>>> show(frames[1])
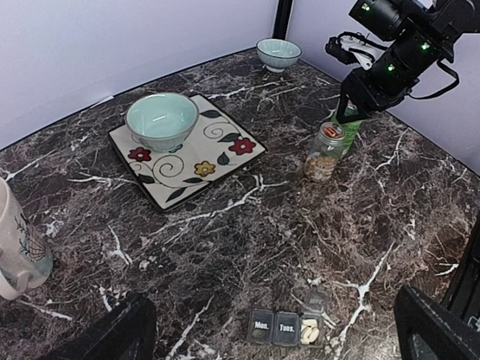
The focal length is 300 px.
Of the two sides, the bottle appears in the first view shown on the right.
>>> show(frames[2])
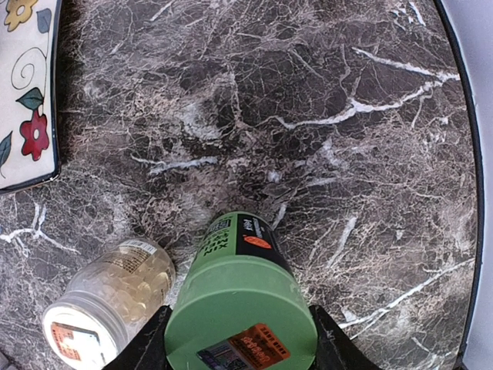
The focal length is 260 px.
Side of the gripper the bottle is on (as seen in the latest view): left
